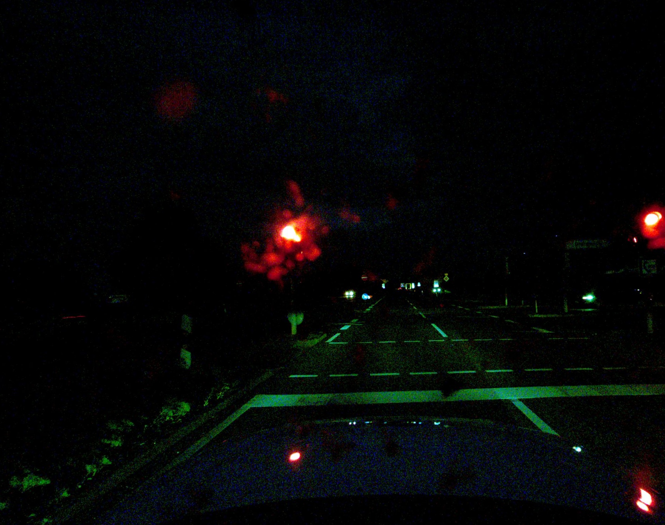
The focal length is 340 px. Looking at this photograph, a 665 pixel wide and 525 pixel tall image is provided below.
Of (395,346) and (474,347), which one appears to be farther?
(395,346)

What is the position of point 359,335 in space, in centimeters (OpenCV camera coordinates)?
(88, 236, 1107)

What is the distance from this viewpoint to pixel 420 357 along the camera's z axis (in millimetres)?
7247

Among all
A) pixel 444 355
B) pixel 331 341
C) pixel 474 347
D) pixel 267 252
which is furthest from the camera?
pixel 267 252

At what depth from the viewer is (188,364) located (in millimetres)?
4792

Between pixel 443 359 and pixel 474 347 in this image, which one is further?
pixel 474 347

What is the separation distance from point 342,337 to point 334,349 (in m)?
2.26

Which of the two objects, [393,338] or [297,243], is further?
[297,243]

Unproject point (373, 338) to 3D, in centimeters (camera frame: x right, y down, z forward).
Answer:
(125, 230, 1033)

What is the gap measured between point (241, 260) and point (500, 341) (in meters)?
31.8

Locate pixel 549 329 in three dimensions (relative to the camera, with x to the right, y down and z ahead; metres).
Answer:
(7.57, 2.30, 10.89)

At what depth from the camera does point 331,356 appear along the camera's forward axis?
775 centimetres

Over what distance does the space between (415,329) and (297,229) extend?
5.39 metres

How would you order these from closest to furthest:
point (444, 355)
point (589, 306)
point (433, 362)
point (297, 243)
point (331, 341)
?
point (433, 362), point (444, 355), point (331, 341), point (297, 243), point (589, 306)

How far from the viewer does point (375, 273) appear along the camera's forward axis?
3511 cm

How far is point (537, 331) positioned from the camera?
34.2ft

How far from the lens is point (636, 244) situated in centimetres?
885

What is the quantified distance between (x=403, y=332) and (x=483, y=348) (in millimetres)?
3941

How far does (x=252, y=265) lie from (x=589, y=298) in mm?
30600

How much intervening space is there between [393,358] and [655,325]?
10.5 m

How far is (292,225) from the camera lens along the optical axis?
1143 centimetres

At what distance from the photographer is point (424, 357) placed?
7150mm

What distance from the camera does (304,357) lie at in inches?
309
